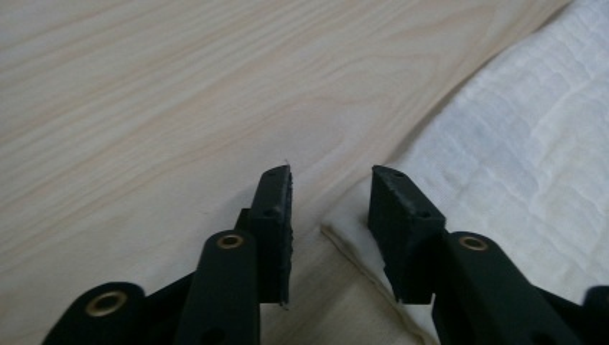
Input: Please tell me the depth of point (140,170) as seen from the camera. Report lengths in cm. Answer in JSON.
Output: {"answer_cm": 12.3}
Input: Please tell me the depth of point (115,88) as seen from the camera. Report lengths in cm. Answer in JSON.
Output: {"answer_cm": 14.0}
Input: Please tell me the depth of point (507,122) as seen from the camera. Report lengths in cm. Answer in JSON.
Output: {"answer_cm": 13.8}
